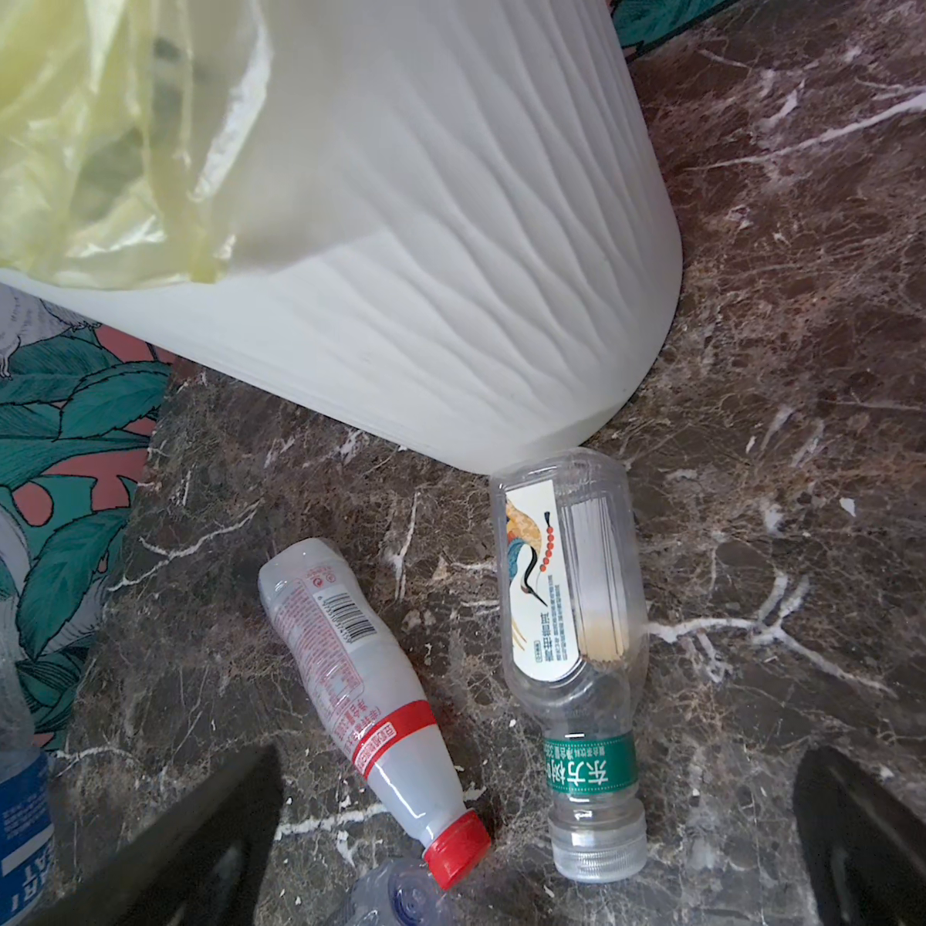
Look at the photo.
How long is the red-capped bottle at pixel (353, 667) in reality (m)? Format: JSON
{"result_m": 0.201}
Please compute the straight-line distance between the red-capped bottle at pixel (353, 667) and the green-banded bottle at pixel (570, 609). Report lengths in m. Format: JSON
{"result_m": 0.141}
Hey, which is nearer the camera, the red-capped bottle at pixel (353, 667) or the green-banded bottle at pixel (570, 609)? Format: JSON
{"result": "green-banded bottle"}
